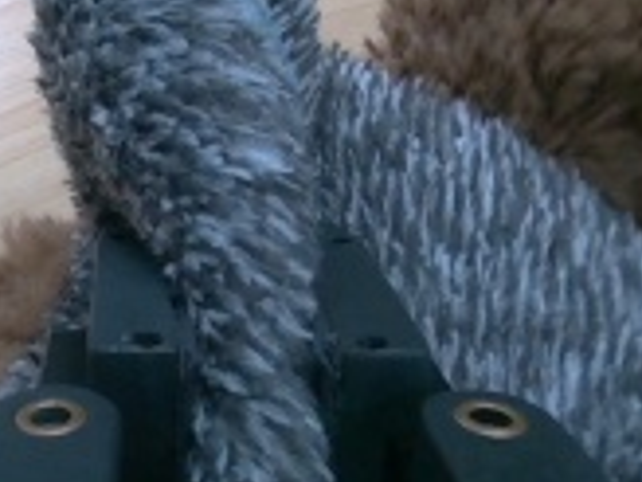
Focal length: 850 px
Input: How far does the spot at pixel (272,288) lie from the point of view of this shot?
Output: It's roughly 0.092 metres from the lens.
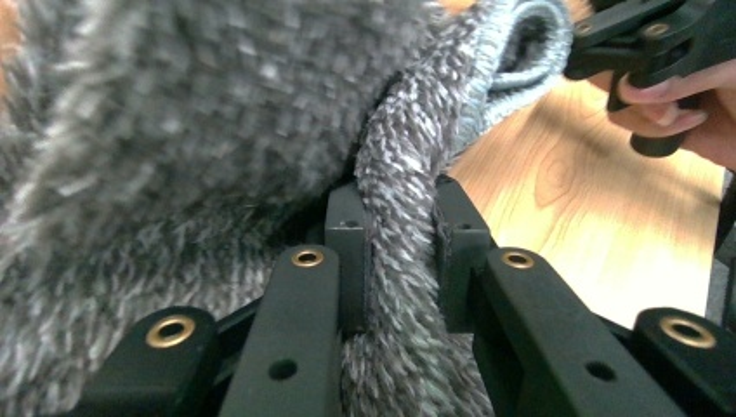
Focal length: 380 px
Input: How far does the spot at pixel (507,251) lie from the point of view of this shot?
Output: It's roughly 0.078 metres from the lens.
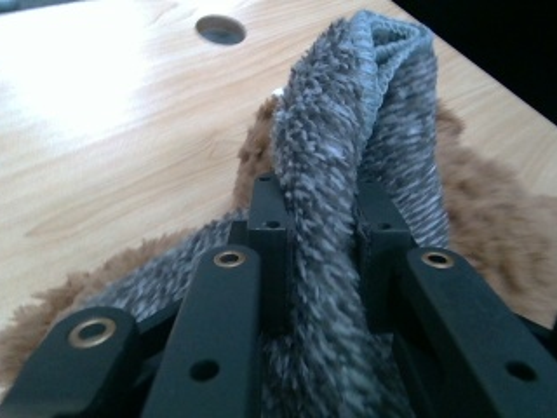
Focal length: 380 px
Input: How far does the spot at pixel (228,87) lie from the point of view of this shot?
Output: It's roughly 0.333 metres from the lens.
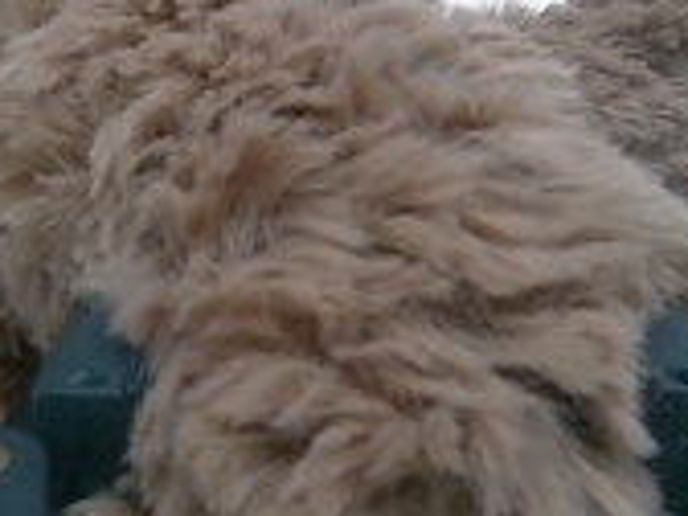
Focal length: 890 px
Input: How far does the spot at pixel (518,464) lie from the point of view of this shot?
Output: It's roughly 0.068 metres from the lens.
